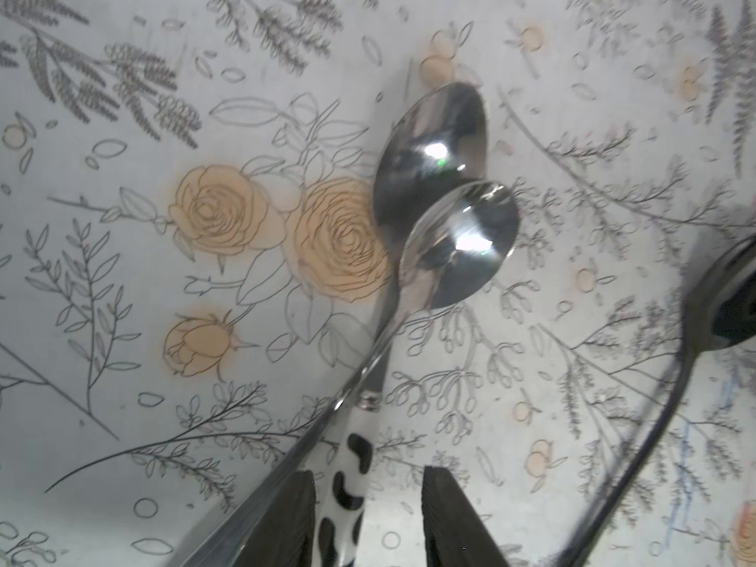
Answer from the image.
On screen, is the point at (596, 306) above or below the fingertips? above
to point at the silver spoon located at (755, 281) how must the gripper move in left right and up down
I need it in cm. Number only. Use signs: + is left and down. (-15.0, -2.8)
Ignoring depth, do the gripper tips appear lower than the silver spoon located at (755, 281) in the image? yes
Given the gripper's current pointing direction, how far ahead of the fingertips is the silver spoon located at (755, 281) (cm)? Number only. 5.8
